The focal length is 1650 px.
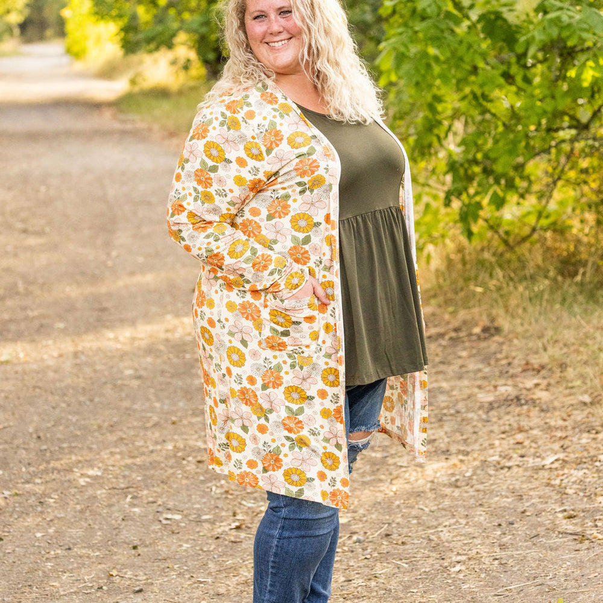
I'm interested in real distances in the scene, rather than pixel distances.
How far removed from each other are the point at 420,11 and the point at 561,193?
3.28m

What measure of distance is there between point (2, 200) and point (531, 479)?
1284 cm

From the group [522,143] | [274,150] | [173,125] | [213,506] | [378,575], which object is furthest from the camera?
[173,125]

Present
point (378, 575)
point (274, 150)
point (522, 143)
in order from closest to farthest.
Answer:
point (274, 150)
point (378, 575)
point (522, 143)

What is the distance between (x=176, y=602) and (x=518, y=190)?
526 cm

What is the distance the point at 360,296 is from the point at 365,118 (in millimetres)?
494

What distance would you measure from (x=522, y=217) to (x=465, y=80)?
7.51ft

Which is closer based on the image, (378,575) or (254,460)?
(254,460)

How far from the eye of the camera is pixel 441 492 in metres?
6.96

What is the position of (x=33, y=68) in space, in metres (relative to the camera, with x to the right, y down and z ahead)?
(-12.35, -10.74, 75.81)

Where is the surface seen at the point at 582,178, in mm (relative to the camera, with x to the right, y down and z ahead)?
(1864, -815, 10930)

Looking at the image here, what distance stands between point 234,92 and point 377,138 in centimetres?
47

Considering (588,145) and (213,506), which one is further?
(588,145)

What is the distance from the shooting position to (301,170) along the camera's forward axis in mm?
3914

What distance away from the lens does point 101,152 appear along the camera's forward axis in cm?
2589

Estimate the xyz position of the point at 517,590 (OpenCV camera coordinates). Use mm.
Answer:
(711, 949, 5410)

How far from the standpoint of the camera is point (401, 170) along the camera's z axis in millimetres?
4414

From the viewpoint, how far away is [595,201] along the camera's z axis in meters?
11.0

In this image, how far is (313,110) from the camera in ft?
13.7

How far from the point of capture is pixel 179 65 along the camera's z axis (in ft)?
122

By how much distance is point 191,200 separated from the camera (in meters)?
3.96

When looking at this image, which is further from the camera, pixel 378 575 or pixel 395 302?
pixel 378 575

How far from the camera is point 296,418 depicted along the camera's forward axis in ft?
13.3
